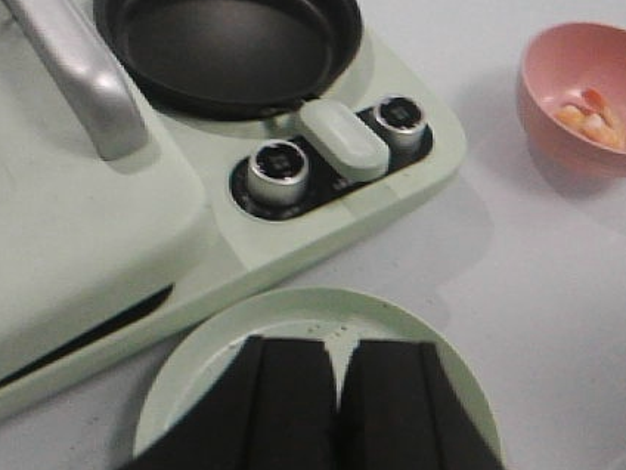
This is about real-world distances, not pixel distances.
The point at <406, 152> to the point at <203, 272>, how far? 0.145m
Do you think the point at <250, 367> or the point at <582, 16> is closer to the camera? the point at <250, 367>
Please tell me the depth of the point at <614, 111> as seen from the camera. 0.546m
